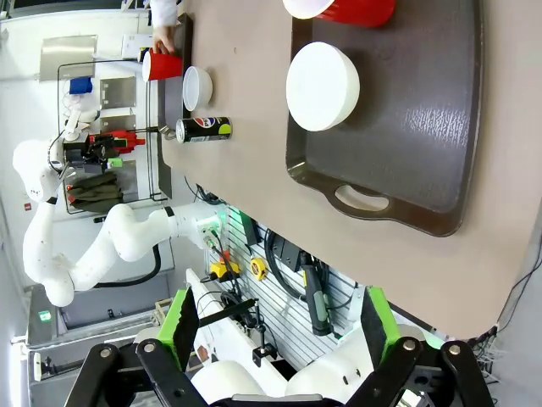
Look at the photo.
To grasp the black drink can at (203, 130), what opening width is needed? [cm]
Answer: approx. 5 centimetres
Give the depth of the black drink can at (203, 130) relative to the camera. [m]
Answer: approx. 0.62 metres
